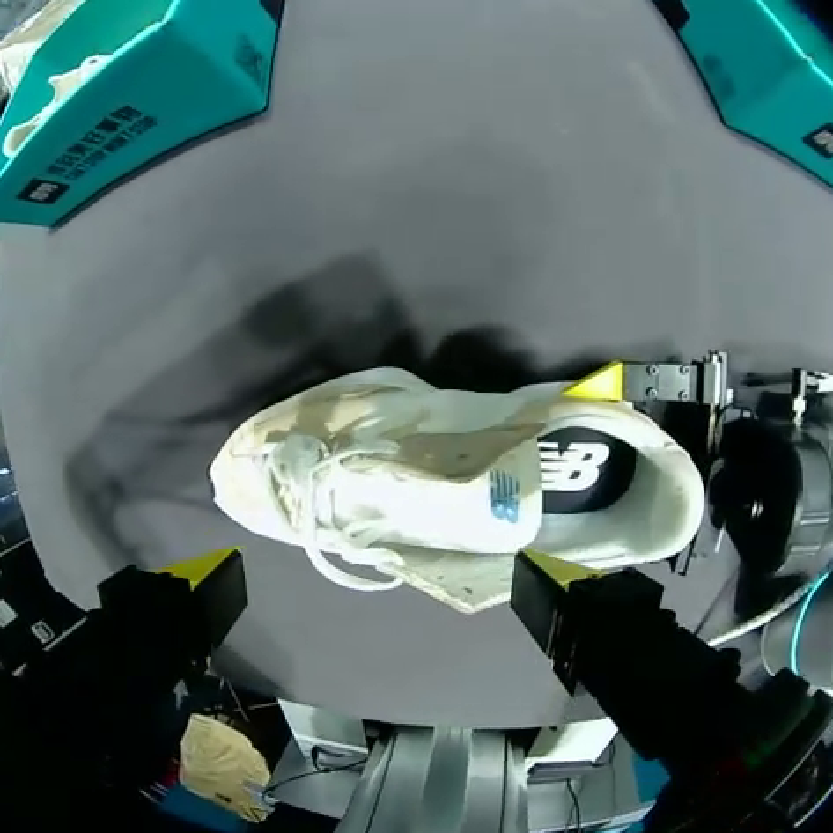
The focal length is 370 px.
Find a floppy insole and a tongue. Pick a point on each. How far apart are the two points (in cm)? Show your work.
Floppy insole: pixel (587, 465), depth ≈ 19.0 cm
Tongue: pixel (488, 511), depth ≈ 16.7 cm
Gap across the image ≈ 6.7 cm
Depth gap = 19.0 - 16.7 = 2.3 cm
Distance = sqrt(gap across the image^2 + depth gap^2) = sqrt(6.7^2 + 2.3^2) = 7.1 cm
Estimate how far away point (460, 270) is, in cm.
22.3
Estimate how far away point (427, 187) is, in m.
0.214
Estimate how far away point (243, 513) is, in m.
0.218
